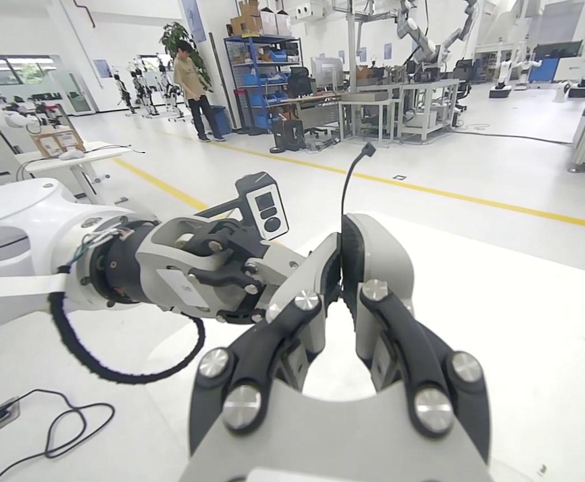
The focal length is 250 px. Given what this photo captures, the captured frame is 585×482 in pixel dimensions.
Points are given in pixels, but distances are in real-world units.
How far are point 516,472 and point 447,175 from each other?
2.764m

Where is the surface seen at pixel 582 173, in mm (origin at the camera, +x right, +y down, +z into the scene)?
(2842, -659, 1941)

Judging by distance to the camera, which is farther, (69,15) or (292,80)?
(69,15)

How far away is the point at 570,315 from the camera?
1.052 ft

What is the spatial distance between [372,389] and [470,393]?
0.307 m

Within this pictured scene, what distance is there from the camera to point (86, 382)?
127.3cm

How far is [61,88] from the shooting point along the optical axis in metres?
5.760

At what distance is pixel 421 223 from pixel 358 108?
2.888 metres

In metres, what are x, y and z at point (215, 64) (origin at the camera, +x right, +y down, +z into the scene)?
(-1.326, -3.181, 4.716)

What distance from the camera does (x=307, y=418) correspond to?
5.9 cm

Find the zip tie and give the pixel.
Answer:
(346, 190)

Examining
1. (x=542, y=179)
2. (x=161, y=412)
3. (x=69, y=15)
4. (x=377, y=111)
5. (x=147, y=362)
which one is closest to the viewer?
(x=161, y=412)

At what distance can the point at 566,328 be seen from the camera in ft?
1.011

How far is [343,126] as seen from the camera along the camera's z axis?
155.88 inches

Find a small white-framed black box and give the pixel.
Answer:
(263,205)

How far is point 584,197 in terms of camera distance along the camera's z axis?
63.61 inches

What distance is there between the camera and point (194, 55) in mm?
4672

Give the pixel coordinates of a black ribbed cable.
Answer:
[126, 379]

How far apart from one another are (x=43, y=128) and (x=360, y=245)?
2939 millimetres

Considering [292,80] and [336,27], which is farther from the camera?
[336,27]
